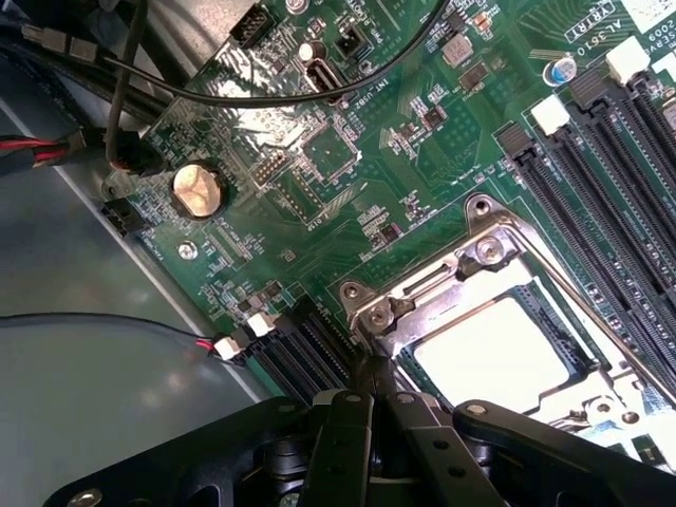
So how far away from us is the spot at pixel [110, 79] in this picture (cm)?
16.2 cm
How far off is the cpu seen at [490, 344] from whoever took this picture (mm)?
146 mm
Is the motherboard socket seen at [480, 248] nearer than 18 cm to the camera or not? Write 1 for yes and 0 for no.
1
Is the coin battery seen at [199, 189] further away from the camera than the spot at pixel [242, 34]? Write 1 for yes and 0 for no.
1
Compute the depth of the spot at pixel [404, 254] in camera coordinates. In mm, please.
151 mm
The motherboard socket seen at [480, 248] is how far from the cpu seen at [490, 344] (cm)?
3.6 cm
